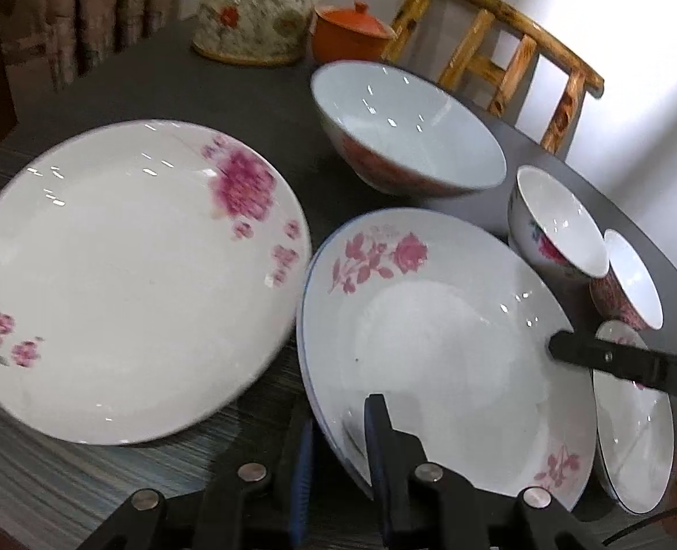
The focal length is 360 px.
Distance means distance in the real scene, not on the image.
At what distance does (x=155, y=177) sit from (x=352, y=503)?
0.656 ft

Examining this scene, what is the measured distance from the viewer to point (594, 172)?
0.591m

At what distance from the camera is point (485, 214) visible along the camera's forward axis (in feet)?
0.945

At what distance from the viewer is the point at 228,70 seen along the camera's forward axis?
300 millimetres

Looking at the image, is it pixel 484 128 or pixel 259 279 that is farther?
pixel 484 128

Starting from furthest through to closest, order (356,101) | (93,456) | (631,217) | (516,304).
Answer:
1. (631,217)
2. (356,101)
3. (516,304)
4. (93,456)

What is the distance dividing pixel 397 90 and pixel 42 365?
306 mm

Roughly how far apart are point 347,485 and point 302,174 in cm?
19.7

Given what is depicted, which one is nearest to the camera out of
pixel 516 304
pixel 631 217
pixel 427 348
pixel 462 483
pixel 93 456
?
pixel 462 483

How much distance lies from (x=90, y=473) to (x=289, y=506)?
0.110 m

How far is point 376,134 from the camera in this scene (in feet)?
0.899

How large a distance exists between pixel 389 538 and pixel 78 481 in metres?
0.135

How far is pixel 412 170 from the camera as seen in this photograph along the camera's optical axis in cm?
18.4

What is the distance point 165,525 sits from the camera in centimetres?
5.6

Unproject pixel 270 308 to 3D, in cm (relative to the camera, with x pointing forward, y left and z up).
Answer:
(15.7, 3.1, -1.5)

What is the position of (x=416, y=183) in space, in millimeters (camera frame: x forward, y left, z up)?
(196, -44, 53)

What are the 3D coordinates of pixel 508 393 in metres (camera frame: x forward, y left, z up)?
(0.178, -0.098, -0.066)

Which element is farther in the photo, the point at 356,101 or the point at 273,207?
the point at 356,101

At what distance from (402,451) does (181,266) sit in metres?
0.138

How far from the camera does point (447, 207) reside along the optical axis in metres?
0.273

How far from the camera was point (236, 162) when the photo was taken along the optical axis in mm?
187

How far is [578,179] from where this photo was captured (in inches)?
17.66

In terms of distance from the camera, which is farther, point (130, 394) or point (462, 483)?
point (130, 394)
